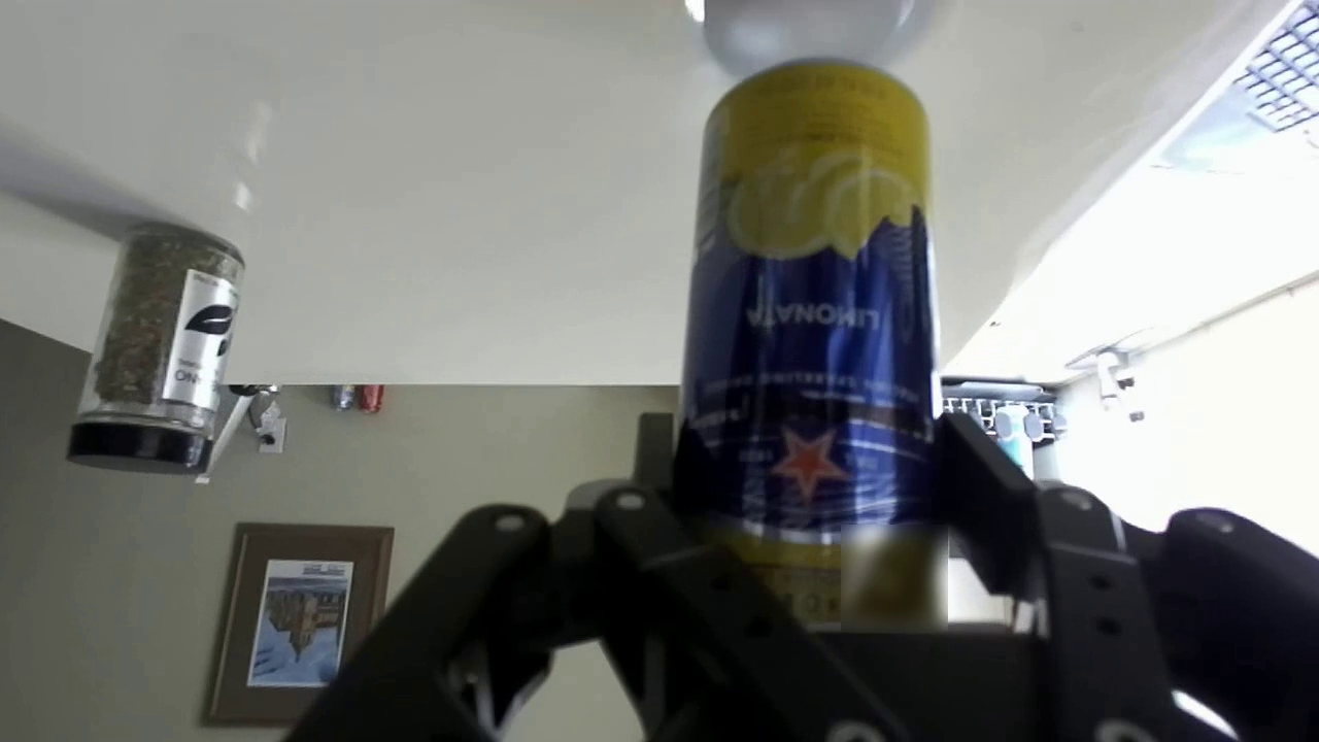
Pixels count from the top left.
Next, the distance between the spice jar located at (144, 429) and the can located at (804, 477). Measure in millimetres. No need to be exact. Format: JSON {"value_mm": 255}
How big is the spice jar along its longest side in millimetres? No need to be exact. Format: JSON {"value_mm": 93}
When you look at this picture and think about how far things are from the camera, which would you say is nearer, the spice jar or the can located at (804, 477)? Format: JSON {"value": "can"}
